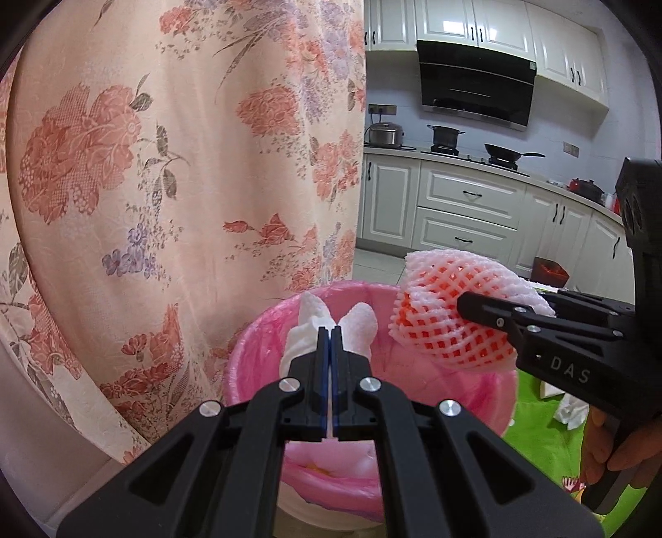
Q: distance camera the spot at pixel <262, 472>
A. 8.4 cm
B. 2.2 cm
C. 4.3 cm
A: C.
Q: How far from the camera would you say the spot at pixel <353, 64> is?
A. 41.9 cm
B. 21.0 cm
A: A.
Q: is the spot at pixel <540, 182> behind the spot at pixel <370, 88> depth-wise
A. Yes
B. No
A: B.
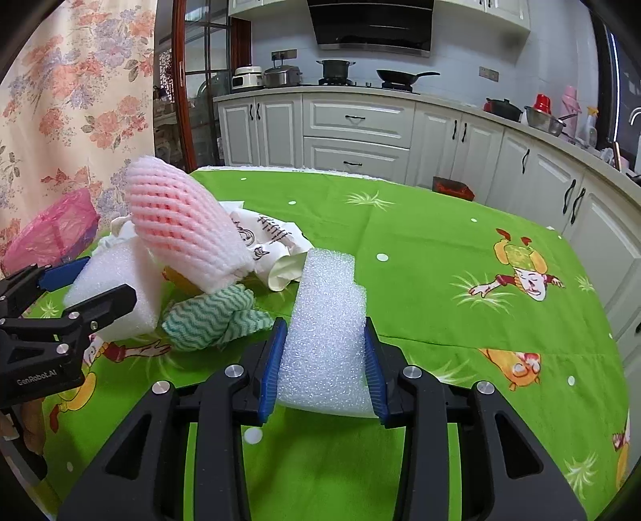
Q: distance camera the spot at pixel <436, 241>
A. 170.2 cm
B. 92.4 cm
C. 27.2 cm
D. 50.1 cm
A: C.
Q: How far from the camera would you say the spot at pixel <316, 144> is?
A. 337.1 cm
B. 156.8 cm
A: B.
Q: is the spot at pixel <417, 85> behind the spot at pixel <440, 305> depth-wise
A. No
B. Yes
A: B.
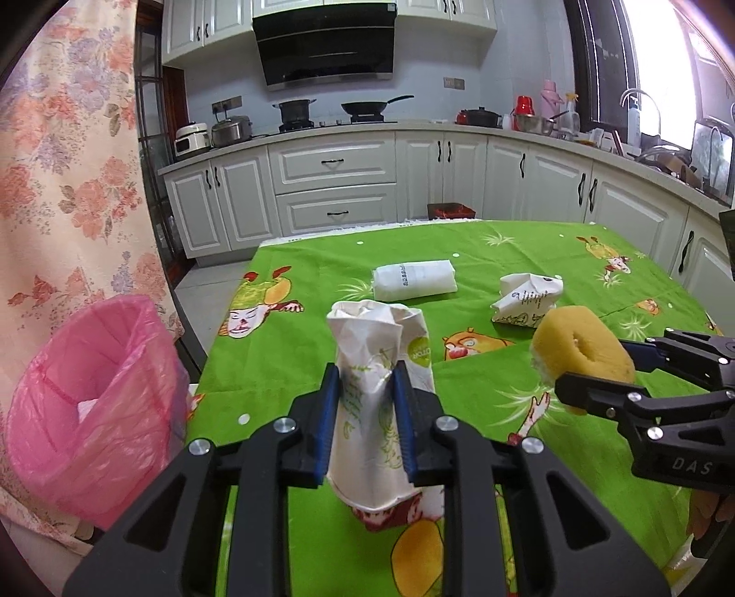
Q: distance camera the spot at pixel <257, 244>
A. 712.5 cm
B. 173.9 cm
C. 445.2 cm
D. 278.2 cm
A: B.
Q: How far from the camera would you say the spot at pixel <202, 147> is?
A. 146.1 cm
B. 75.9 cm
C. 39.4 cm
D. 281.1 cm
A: A.
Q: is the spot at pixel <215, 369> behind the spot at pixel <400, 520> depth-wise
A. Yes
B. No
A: A.
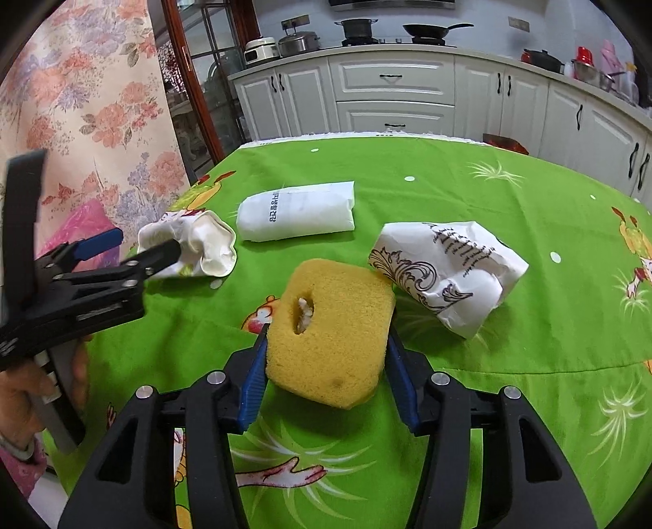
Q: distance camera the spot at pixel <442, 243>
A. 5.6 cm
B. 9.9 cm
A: B.
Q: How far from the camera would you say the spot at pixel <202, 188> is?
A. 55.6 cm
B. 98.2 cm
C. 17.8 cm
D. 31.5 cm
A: D.
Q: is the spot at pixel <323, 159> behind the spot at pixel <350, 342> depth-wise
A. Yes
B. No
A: A.
